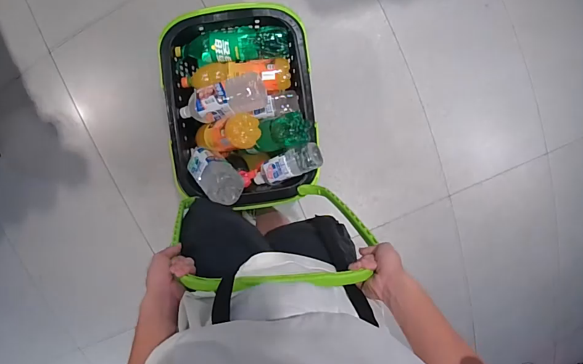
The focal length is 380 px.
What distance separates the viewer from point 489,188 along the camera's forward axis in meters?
1.485

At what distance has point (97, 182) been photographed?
135.6 centimetres

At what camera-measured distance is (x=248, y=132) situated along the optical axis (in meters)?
0.885

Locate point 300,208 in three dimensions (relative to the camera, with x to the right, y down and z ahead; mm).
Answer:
(33, 100, 1463)

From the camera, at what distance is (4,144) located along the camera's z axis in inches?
48.49

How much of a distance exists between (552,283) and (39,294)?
2.515m

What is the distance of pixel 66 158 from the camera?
4.279ft

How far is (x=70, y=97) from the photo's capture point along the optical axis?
126.3 centimetres

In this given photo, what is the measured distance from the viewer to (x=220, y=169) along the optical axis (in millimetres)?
883

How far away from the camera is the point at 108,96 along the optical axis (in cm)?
128.9

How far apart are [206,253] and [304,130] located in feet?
1.497

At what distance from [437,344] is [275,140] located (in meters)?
0.637

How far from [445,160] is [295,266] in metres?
1.098

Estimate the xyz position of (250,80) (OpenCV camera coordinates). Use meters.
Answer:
(-0.095, -0.253, 0.920)

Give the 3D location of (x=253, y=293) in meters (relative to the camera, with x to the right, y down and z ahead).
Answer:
(-0.047, 0.138, 0.459)

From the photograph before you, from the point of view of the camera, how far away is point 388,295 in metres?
0.516

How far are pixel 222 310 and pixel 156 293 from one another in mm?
127

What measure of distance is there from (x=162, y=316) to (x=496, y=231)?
1.527m
